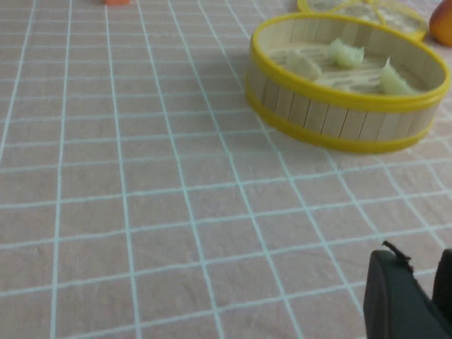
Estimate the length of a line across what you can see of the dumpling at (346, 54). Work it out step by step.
Physical span: about 4.2 cm
Edges: (329, 48), (362, 60)
Span in pixels = sqrt((362 - 329)^2 + (60 - 48)^2) = 35 px
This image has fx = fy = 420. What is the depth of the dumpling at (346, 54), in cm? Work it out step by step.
Depth = focal length * physical span / span in pixels = 420 * 4.2 / 35 = 50.4 cm
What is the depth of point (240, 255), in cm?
30.9
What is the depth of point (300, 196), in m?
0.366
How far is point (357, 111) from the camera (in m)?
0.397
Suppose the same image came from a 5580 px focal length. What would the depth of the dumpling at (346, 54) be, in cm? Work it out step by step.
Depth = focal length * physical span / span in pixels = 5580 * 4.2 / 35 = 669.6 cm
